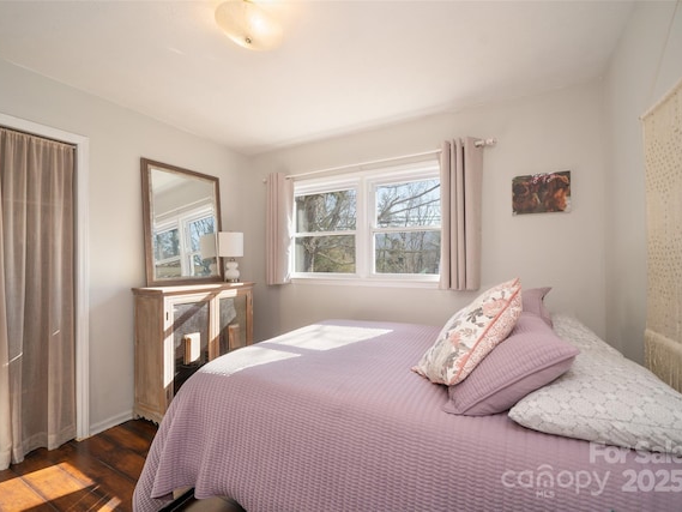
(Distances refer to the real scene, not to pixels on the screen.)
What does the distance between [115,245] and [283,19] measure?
2044 mm

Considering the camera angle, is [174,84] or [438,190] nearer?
[174,84]

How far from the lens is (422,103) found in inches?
102

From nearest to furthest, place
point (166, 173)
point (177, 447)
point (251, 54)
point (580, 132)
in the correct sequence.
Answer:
point (177, 447), point (251, 54), point (580, 132), point (166, 173)

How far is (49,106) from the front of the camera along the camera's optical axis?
2079mm

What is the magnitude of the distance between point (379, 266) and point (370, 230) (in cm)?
37

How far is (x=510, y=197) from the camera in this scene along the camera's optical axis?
2523 mm

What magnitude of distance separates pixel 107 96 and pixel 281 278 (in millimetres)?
2130

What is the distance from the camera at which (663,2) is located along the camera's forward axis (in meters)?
1.35

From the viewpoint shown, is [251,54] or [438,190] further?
[438,190]

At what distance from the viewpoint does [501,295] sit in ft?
4.28

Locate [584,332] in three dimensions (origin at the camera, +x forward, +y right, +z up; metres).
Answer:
(1.60, 1.20, -0.38)

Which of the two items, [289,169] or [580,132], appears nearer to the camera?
[580,132]

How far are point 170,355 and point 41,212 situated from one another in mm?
1304

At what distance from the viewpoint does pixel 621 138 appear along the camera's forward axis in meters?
1.89

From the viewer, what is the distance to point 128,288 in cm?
251

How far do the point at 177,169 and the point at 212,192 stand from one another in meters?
0.43

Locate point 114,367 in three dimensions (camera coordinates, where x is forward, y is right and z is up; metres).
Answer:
(2.41, -1.79, -0.88)

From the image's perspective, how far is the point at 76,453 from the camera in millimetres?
1978

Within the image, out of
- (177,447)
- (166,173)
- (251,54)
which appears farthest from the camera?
(166,173)

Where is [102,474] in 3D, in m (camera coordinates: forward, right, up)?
(1.78, -1.40, -1.28)

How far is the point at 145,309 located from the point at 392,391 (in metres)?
2.13

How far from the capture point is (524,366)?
3.31ft
